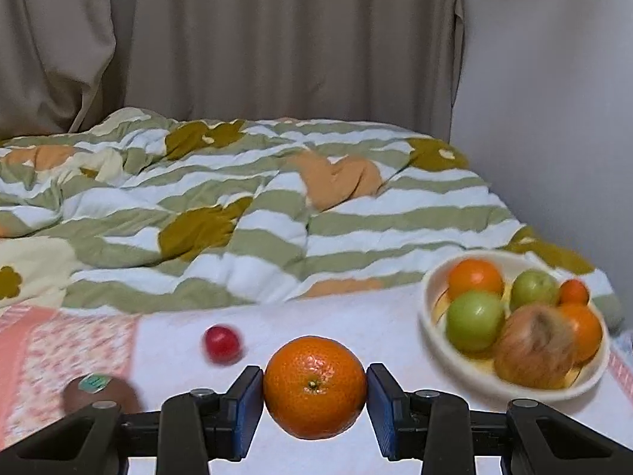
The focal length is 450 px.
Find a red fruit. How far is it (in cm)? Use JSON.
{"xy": [222, 343], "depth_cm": 35.9}
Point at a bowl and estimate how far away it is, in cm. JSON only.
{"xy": [471, 370], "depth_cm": 33.4}
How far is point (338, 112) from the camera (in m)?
1.490
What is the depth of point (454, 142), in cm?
143.1
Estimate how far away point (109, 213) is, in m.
0.840
